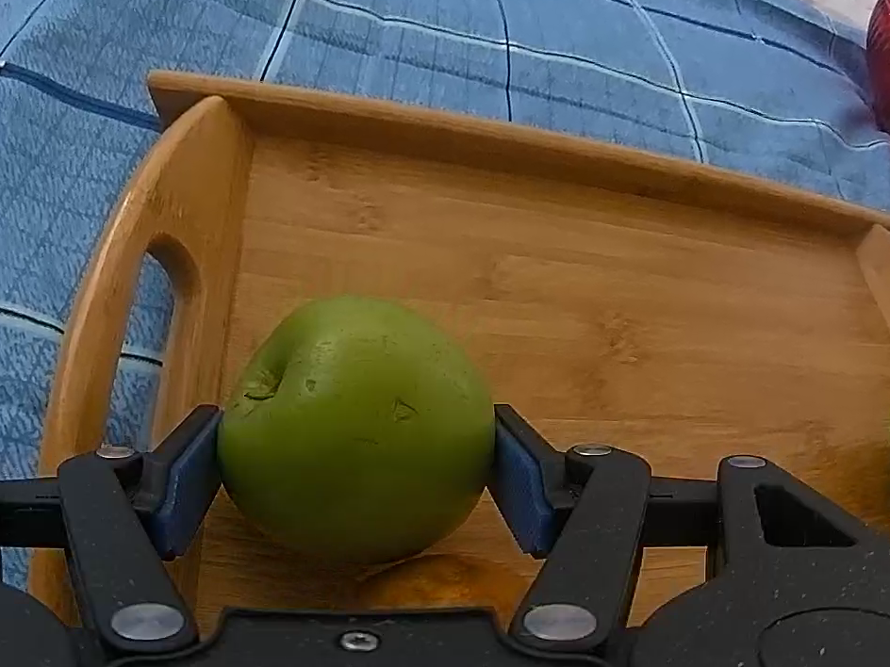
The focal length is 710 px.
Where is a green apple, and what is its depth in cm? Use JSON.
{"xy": [357, 428], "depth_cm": 12.2}
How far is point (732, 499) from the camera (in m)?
0.082
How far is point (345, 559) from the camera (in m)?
0.131
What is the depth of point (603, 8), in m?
0.416
